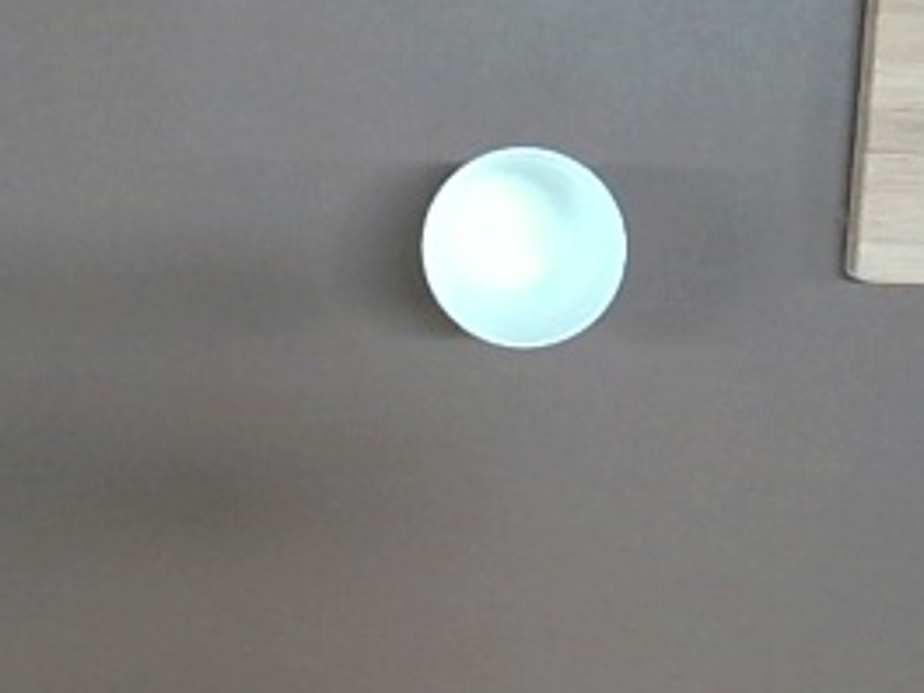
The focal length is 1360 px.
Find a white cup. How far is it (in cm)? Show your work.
Position in the image: (523, 243)
Opposite edges: (479, 158), (569, 336)
Size in pixels = sqrt((569 - 479)**2 + (336 - 158)**2) = 199 px
Physical size ~ 8.2 cm
Depth = focal length * physical size / size in pixels = 1360 * 8.2 / 199 = 56.0 cm
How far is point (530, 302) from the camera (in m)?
0.558
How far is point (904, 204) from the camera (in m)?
0.569
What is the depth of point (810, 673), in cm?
61.8
